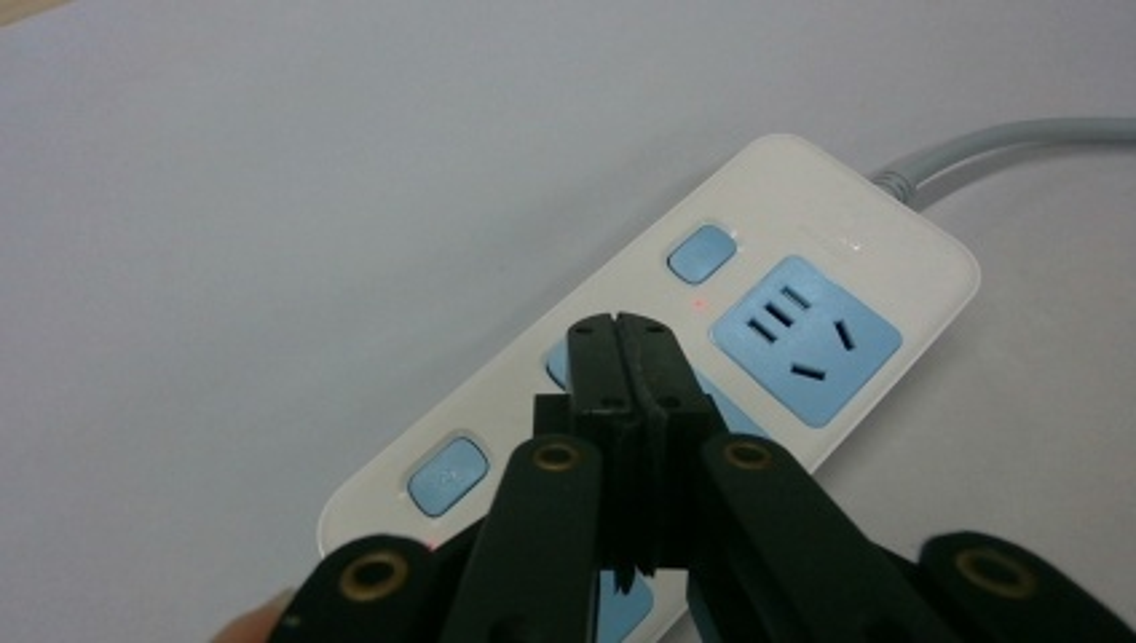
Which is wider in real life, the blue socket or the blue switch?
=> the blue socket
left or right: which way must the strip shift to be centred horizontally in the frame?
=> left
Horizontal centring check: should the blue socket move left or right, with the camera held still?
=> left
